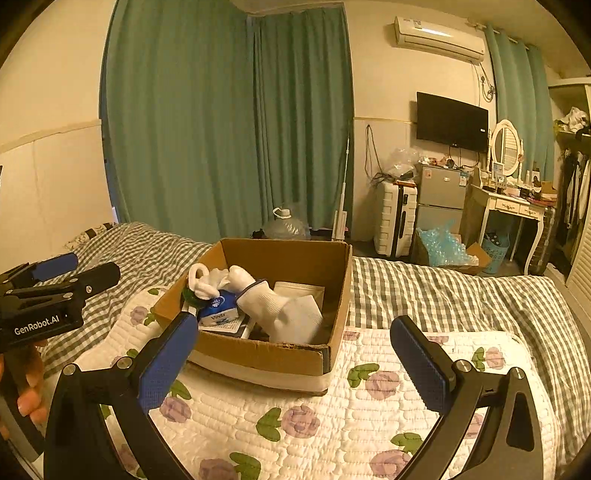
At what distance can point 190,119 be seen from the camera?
1225 mm

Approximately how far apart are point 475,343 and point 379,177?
6.055ft

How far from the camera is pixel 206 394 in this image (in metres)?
0.242

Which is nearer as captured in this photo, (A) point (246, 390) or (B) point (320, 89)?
(A) point (246, 390)

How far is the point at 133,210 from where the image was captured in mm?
957

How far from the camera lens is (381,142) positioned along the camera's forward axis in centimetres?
181.0

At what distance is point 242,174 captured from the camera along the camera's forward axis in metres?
1.938

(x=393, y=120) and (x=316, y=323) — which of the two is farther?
(x=393, y=120)

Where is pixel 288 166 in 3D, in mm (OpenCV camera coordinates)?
(-66, -721, 2193)

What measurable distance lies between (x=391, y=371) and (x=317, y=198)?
2.067 metres

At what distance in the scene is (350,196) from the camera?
209.7 cm

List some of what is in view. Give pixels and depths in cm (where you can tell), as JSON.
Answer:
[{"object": "quilt", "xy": [332, 419], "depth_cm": 20.8}, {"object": "open cardboard box", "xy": [284, 355], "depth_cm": 19.2}, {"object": "dressing table", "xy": [512, 209]}, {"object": "white suitcase", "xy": [394, 224], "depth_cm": 164.4}, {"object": "blue tissue pack", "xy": [219, 310], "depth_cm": 28.4}]

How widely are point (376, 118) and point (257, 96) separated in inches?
44.36

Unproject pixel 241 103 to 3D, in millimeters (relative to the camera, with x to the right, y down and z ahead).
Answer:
(-469, -1207, 1741)

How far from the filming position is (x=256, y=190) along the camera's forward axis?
2.218 meters

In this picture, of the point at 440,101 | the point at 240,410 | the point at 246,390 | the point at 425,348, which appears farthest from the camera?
the point at 440,101

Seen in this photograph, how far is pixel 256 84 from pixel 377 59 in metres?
1.168

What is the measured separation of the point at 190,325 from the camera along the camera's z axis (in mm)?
93
